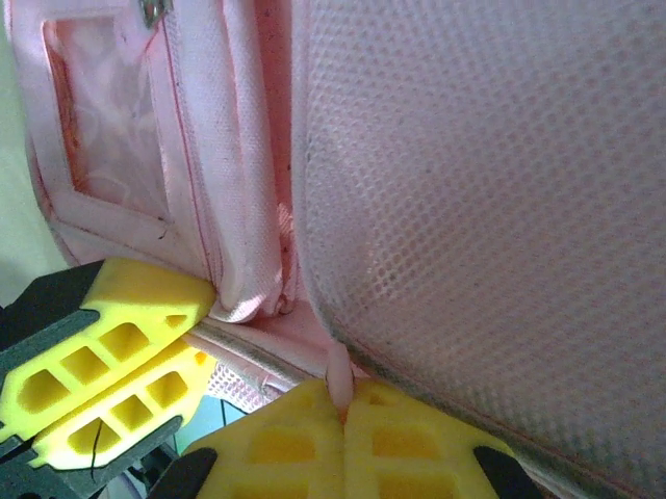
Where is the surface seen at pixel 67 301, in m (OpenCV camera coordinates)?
(-0.076, 0.014, 0.116)

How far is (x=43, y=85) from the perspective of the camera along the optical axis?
0.552 ft

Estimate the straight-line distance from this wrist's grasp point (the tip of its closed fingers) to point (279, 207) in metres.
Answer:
0.052

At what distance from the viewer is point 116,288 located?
120mm

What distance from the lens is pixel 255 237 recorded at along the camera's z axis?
0.111m

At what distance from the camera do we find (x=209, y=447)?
0.211ft

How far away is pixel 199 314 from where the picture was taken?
131 mm

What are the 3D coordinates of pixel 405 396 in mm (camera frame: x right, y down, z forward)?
(14, 28, 81)

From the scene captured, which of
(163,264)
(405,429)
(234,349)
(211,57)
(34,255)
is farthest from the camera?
(34,255)

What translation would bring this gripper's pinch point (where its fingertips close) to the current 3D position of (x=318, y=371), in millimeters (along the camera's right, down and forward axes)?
(-6, -4, 13)

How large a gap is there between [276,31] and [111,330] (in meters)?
0.093

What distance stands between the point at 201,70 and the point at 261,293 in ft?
0.197

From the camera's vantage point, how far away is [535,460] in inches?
2.82

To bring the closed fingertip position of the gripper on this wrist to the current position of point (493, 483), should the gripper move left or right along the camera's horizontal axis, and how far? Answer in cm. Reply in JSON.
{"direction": "right", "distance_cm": 1.9}

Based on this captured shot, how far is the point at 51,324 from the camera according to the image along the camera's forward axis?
0.354ft

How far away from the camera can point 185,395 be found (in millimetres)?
138

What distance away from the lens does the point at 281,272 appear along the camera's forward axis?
11.6cm

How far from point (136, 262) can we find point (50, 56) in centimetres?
10.0

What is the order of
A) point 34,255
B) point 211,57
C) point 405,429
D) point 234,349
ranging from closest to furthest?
point 405,429 → point 211,57 → point 234,349 → point 34,255

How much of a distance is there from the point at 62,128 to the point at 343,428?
0.174 m

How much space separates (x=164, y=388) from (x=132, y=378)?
0.015 m

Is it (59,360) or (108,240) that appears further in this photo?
(108,240)

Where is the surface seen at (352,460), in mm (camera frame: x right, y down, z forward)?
(3, 30, 60)

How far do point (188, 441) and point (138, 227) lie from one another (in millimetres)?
284

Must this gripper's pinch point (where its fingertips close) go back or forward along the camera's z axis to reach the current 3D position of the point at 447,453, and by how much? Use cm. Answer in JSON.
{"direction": "back", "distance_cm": 3.1}

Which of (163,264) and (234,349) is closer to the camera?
(234,349)

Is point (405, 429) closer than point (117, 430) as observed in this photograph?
Yes
